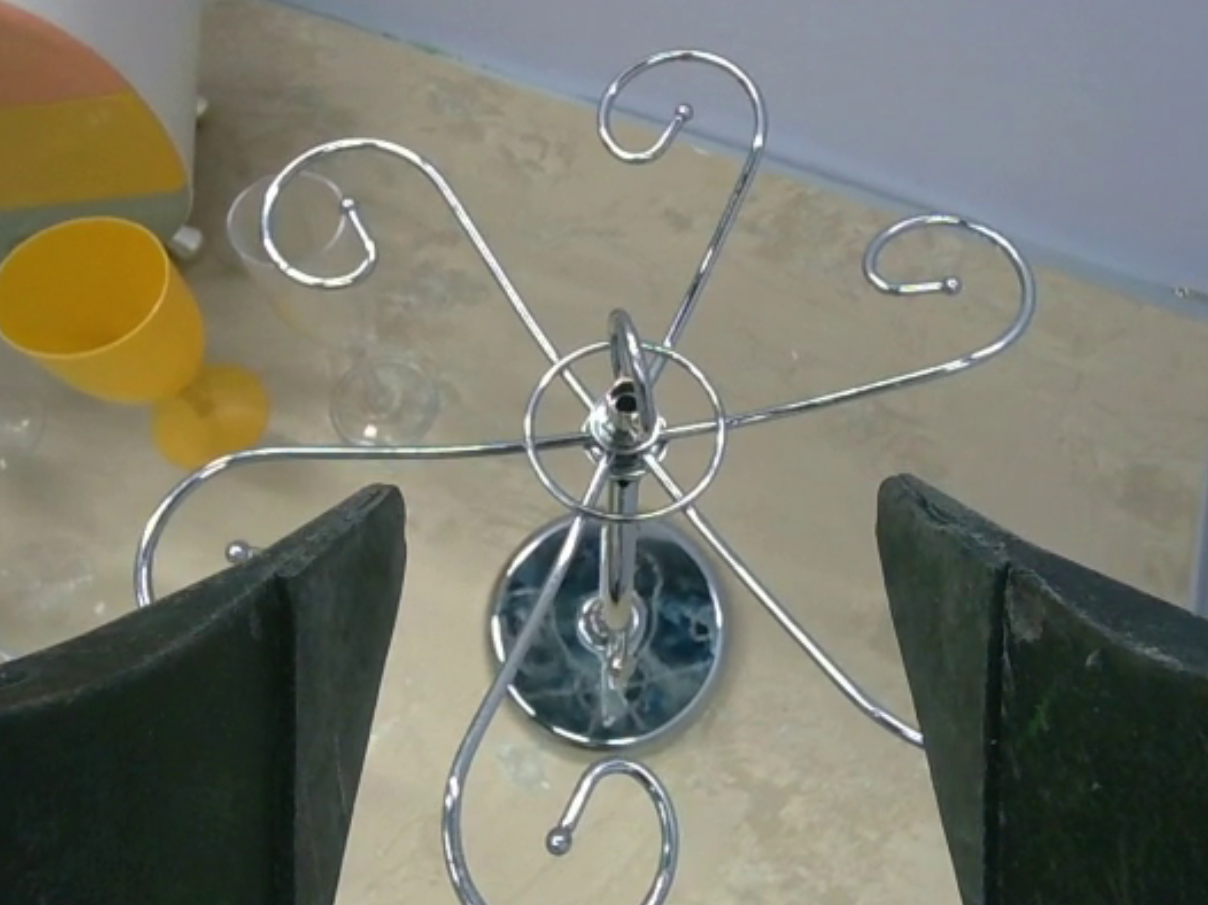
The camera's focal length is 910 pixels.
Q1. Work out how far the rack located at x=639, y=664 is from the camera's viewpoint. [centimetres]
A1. 51.8

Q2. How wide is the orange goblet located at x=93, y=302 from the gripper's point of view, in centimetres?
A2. 7.7

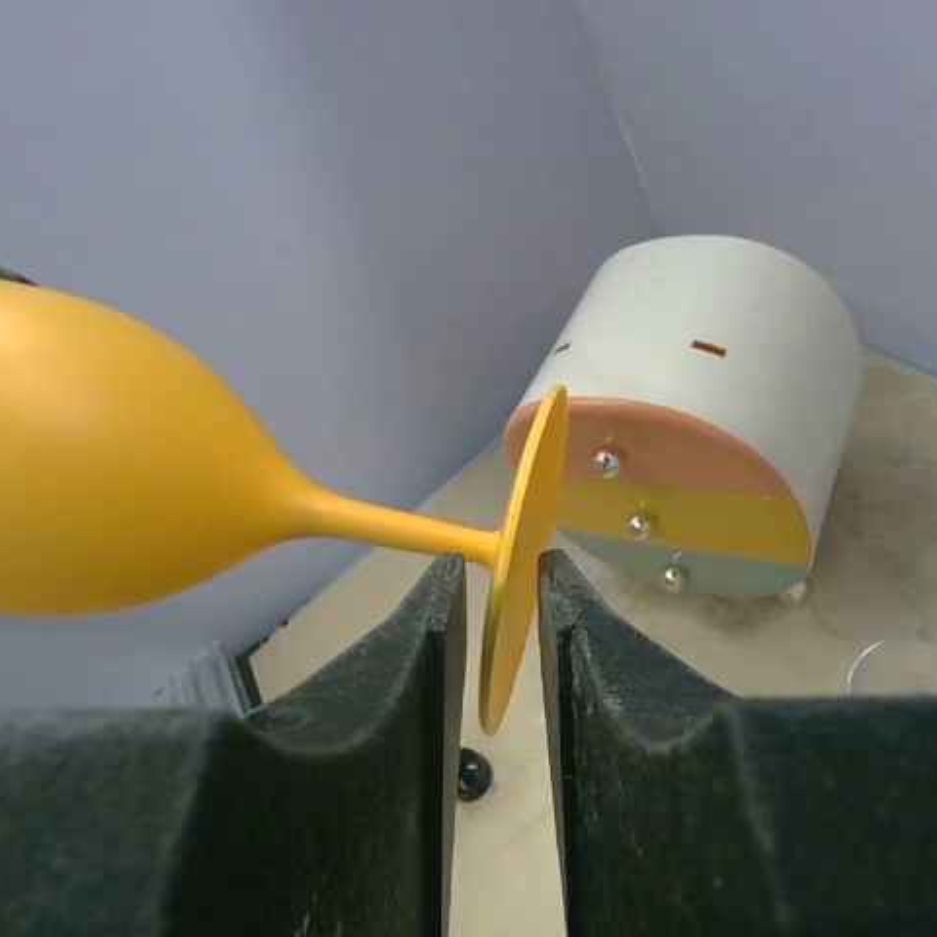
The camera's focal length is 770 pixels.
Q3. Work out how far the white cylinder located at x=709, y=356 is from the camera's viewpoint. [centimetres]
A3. 49.1

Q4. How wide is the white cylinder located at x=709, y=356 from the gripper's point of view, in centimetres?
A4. 22.0

